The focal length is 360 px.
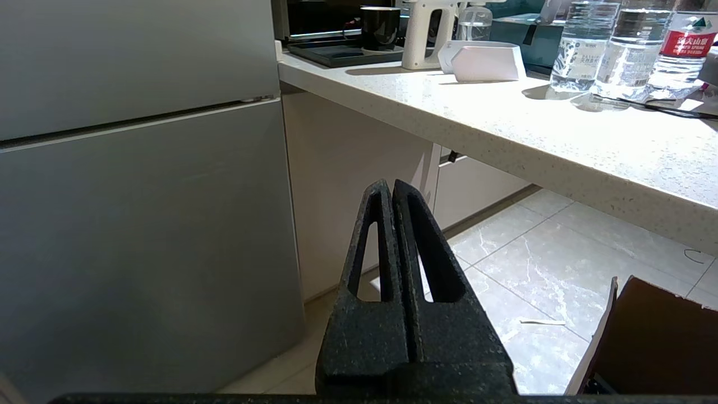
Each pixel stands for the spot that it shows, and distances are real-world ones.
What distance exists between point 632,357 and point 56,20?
1.316 metres

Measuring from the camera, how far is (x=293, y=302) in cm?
106.5

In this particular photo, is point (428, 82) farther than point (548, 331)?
No

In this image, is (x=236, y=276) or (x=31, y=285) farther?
(x=236, y=276)

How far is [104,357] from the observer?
2.527ft

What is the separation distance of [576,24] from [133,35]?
27.52 inches

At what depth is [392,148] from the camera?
1.169m

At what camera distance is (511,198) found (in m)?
1.879

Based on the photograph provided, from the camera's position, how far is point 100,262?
68.6 cm

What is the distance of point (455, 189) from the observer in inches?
58.89

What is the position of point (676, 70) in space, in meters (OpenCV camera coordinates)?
(0.495, -0.205, 0.574)

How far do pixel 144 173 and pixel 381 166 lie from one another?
683 mm

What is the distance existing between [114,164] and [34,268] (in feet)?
0.724

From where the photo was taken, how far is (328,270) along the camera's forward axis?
1233 mm

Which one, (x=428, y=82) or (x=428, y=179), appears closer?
(x=428, y=82)

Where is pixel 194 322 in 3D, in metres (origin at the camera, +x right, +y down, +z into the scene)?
(-0.396, 0.289, 0.876)

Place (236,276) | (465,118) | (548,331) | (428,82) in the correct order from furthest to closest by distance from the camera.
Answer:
(548,331)
(236,276)
(428,82)
(465,118)

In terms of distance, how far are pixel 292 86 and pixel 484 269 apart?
106.3 cm

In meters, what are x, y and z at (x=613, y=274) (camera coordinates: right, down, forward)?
(1.012, 0.290, 1.457)

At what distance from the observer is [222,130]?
2.382 ft

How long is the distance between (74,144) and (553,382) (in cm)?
128.9

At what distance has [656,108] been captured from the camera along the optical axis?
53.6 centimetres

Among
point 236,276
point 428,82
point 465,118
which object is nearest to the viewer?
point 465,118
